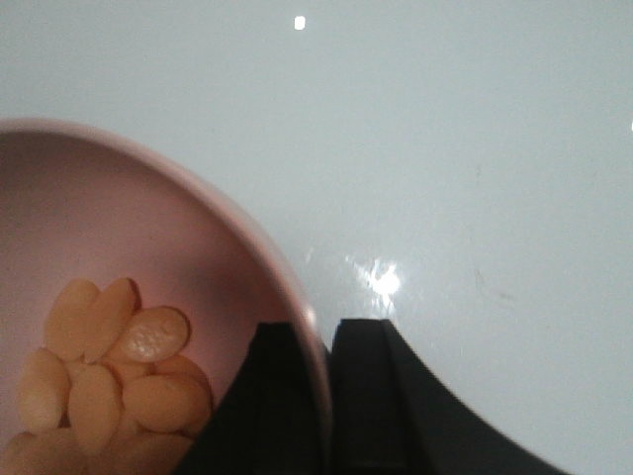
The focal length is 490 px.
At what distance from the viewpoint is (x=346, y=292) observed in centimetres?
33.0

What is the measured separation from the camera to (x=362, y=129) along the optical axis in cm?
41.8

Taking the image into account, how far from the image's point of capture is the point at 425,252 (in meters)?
0.34

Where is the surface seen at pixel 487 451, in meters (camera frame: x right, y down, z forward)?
(0.024, 0.032, 0.069)

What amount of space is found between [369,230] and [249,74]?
0.21 m

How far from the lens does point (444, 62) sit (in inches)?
18.17

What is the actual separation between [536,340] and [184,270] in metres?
0.24

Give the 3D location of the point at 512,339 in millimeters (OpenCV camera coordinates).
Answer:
(124, 71, 305)

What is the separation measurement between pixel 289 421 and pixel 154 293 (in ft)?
0.29

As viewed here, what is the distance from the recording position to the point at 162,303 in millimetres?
155

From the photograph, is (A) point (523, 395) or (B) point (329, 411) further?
(A) point (523, 395)

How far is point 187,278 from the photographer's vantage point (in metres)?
0.15

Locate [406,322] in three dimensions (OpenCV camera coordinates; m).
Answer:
(0.060, 0.062, 0.316)

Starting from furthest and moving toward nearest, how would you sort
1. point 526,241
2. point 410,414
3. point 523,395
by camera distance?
point 526,241 → point 523,395 → point 410,414

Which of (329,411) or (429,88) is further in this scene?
(429,88)

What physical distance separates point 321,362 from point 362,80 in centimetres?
39.9

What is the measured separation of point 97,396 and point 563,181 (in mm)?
351

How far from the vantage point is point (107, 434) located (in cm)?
15.0

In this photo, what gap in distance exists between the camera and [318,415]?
81 millimetres

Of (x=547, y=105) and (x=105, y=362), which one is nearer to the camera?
(x=105, y=362)

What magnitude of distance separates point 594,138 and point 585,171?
40 millimetres

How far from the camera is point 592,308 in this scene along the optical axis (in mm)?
315

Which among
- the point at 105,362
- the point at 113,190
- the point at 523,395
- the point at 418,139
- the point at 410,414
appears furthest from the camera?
the point at 418,139
